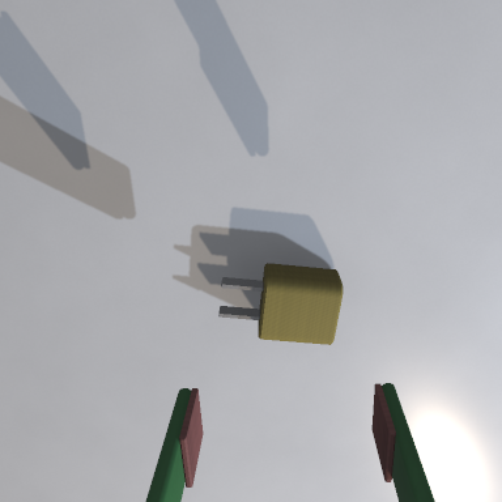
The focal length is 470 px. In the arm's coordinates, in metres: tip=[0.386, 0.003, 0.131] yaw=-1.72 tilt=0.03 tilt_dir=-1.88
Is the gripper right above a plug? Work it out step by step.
Plug: at (292, 303)
Spot straight below the gripper: (282, 340)
Offset right in the image: about 0.004 m
Offset up in the image: about 0.016 m
Image right, in the arm's axes = (cos(yaw), sin(yaw)) = (cos(-1.72), sin(-1.72)) = (-0.149, -0.989)
Image up, in the arm's axes = (-sin(yaw), cos(yaw)) = (0.989, -0.149)
Move = offset right * image right + offset up * image up = 0.004 * (-0.149, -0.989) + 0.016 * (0.989, -0.149) = (0.015, -0.006) m
Target = tip + move = (0.386, 0.003) + (0.015, -0.006) = (0.401, -0.003) m
Distance to move = sqrt(0.015^2 + (-0.006)^2) = 0.016 m
Lined up (within 0.02 m)? 0.016 < 0.02, so yes
